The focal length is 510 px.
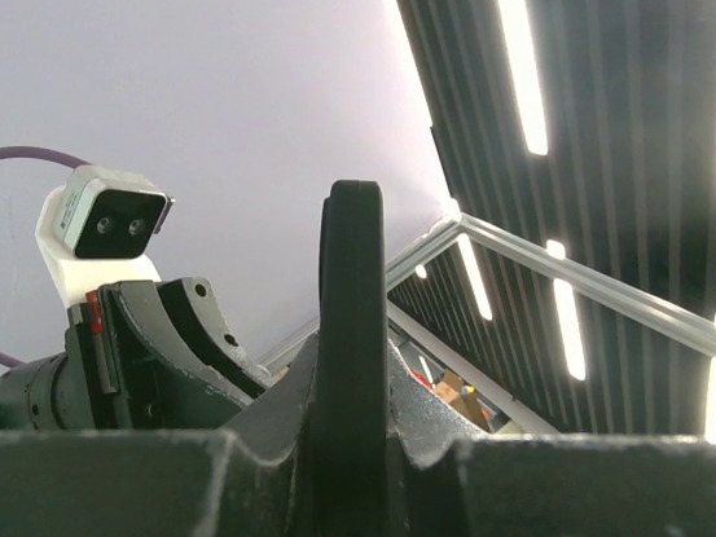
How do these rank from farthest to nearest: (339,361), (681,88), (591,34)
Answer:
(591,34), (681,88), (339,361)

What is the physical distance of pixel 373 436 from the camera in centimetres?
7.7

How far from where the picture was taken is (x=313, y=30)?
75.3 cm

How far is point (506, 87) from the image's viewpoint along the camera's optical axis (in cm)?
242.2

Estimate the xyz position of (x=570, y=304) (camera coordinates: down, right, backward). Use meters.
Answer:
(0.222, 1.295, -3.073)

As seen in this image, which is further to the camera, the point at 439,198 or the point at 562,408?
the point at 562,408

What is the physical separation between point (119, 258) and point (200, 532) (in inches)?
10.49

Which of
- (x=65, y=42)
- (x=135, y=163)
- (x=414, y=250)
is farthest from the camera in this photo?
(x=414, y=250)

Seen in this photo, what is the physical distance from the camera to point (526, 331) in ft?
12.771

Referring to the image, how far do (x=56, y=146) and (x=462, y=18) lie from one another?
7.314 ft

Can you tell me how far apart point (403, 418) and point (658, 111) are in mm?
2122

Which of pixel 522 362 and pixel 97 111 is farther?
pixel 522 362

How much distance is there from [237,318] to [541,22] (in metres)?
1.835

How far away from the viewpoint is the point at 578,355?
3.359 meters

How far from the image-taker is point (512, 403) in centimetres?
450.5

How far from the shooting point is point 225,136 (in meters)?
0.745

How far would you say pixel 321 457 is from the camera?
7.8 cm

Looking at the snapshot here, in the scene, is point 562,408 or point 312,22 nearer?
point 312,22

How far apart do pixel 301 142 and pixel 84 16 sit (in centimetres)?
32.7

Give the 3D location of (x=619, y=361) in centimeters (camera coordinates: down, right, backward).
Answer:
(56.7, 158.9, -304.2)

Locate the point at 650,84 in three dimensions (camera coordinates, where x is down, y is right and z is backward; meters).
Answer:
(-0.647, 1.029, -1.784)

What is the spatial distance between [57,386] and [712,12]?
1896mm

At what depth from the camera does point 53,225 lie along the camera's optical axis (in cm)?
25.4
